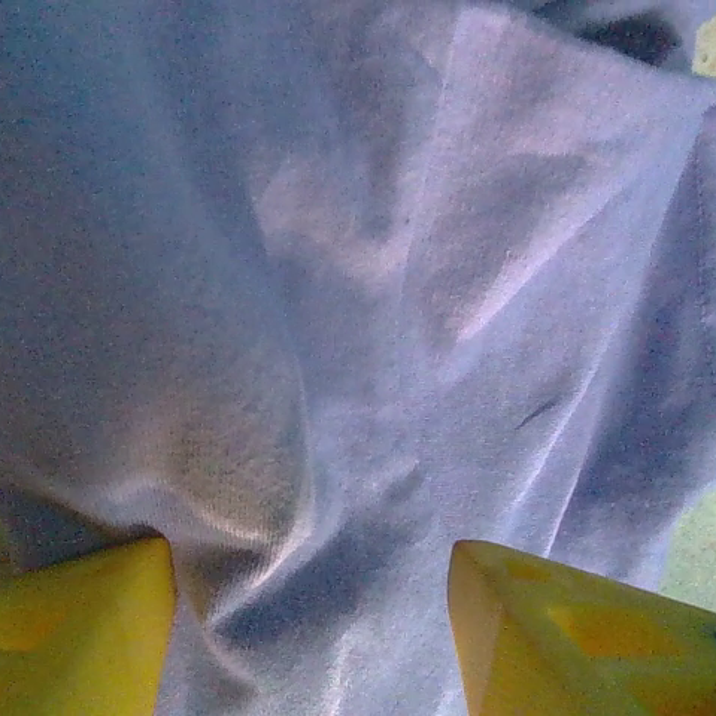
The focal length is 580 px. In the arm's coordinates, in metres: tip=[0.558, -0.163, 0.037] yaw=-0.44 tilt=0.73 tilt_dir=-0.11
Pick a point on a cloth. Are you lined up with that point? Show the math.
Cloth: at (331, 290)
Going straight down, the gripper lands at: (272, 544)
Offset right in the image ≈ 0.018 m
Offset up in the image ≈ 0.042 m
Image right, in the arm's axes = (cos(yaw), sin(yaw)) = (cos(-0.44), sin(-0.44)) = (0.905, -0.426)
Image up, in the arm's axes = (-sin(yaw), cos(yaw)) = (0.426, 0.905)
Move = offset right × image right + offset up × image up = 0.018 × (0.905, -0.426) + 0.042 × (0.426, 0.905) = (0.034, 0.030) m
Goal = tip + move = (0.558, -0.163) + (0.034, 0.030) = (0.592, -0.133) m
Distance to move = √(0.034² + 0.030²) = 0.045 m
Lined up (within 0.02 m)? 0.045 ≥ 0.02, so no
